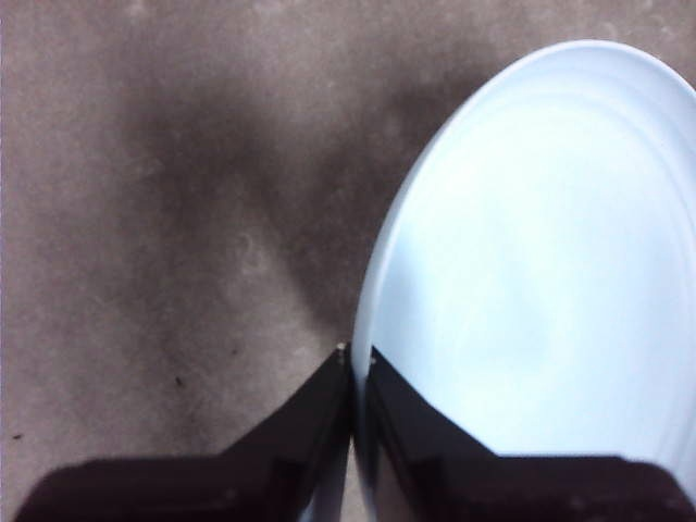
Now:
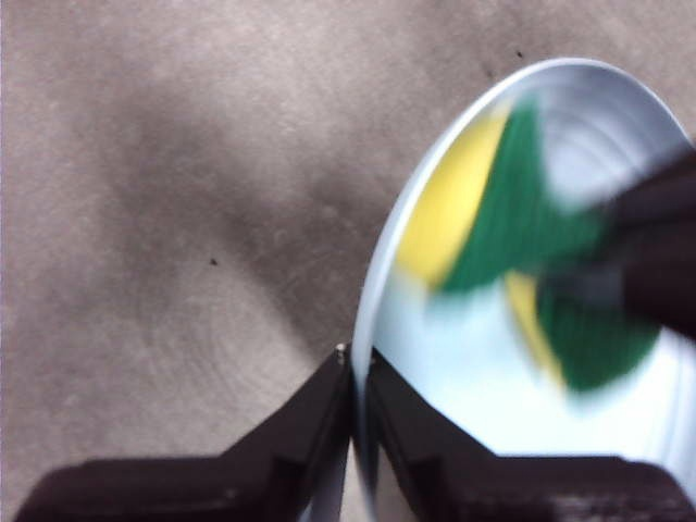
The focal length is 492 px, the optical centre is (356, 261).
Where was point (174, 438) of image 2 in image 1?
hidden
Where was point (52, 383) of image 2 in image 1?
[289, 333]
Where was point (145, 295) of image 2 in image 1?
hidden
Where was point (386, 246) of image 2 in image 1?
moved
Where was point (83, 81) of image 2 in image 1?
[359, 70]
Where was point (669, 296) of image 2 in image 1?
out of view
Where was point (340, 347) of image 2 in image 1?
on the gripper
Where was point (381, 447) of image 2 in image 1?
on the gripper
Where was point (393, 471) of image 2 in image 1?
on the gripper
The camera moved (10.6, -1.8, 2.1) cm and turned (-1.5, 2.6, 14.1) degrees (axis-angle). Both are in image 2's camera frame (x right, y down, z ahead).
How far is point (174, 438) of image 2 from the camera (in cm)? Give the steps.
In image 1: hidden, so can't triangulate
Depth ~ 23.5 cm
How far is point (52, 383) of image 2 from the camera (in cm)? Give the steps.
In image 1: (289, 333)
Lens distortion: small
With the camera's turn undone = (289, 333) rotated by (1.5, -2.6, -14.1) degrees = (285, 337)
Parallax in x = 285 - 52 = 233 px
Pixels from centre = 285 - 356 = -71 px
Depth = (focal length * move right - pixels from centre * move ahead) / parallax = (492 * 10.6 - (-71) * 2.1) / 233 = (5215.2 - (-149.1)) / 233 = 5364.3 / 233 = 23.0 cm
